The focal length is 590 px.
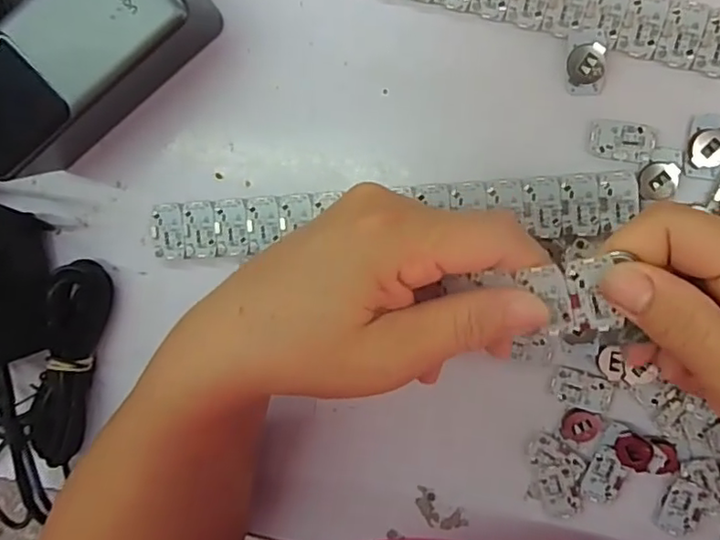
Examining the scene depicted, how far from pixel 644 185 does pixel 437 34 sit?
0.125 metres

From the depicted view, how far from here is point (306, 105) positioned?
0.308m

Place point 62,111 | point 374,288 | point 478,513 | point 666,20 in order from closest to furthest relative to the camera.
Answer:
point 374,288 < point 666,20 < point 62,111 < point 478,513

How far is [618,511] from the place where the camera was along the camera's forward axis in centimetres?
29.8

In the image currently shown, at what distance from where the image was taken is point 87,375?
0.351m

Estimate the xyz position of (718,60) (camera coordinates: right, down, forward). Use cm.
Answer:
(16.6, -9.7, 24.9)

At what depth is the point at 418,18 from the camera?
28.3 cm

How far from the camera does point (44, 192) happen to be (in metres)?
0.354

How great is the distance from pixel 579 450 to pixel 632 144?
156mm

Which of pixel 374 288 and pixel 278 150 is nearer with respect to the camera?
pixel 374 288

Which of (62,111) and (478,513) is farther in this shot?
(478,513)

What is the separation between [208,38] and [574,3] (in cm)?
18.7

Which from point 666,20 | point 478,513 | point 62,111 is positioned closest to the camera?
point 666,20

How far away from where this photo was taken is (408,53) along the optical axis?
288 mm

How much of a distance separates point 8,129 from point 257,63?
0.120 m

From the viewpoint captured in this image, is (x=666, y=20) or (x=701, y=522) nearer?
(x=666, y=20)

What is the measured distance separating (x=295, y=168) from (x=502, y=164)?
0.109 meters

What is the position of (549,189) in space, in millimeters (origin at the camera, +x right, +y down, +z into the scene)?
(94, -40, 278)

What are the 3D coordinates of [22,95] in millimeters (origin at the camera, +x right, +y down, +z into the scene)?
(-154, -82, 286)

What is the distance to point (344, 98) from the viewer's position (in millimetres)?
301

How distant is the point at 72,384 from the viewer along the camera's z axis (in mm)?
345

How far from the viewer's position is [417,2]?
0.922ft

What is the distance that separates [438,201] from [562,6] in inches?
4.36
